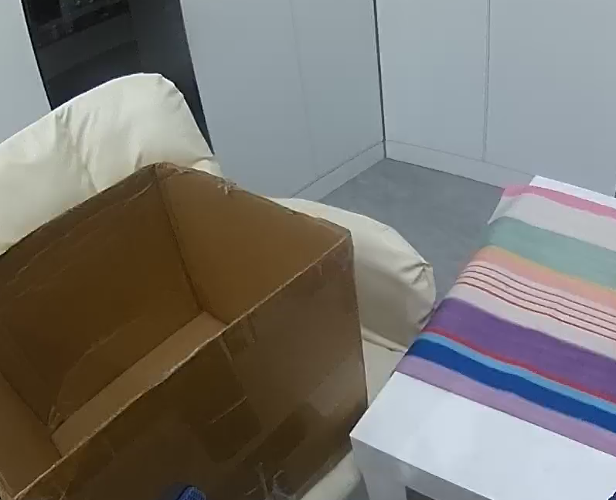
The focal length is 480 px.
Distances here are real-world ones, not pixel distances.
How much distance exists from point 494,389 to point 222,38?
1.13m

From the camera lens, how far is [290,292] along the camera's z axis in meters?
0.29

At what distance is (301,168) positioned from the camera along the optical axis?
1570mm

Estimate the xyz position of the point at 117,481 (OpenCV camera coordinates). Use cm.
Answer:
(-11.3, 12.1, 23.0)

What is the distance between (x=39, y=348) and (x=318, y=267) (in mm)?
366

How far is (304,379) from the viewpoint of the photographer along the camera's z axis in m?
0.33

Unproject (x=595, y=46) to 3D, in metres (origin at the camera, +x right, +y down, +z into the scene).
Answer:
(0.756, -0.628, 1.084)

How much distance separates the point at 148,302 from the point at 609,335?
0.53m

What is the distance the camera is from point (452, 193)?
1.58 m

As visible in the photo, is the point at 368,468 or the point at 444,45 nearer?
the point at 368,468

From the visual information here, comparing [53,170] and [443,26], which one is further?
[443,26]

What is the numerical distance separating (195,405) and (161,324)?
344 millimetres

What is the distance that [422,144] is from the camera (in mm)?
1725

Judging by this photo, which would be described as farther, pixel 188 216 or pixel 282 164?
pixel 282 164

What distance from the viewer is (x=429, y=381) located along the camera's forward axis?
41.4 centimetres

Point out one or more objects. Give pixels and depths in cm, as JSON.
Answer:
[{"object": "open cardboard box", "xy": [153, 340], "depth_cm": 57.6}, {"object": "cream chair", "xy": [44, 170], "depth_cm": 58.1}]

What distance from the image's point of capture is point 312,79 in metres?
1.47

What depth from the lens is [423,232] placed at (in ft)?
4.65
